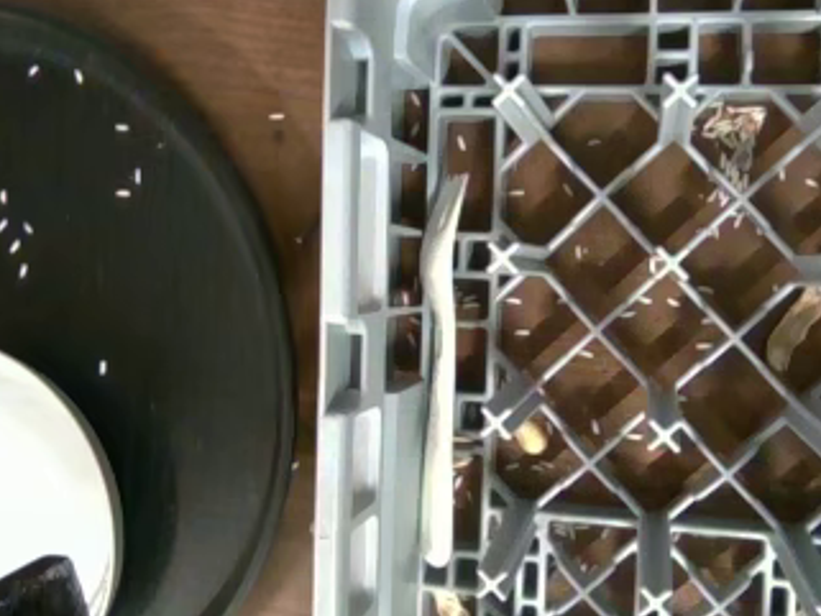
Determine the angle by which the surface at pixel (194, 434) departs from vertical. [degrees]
89°.
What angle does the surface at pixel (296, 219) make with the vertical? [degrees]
90°.
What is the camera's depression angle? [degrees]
74°.
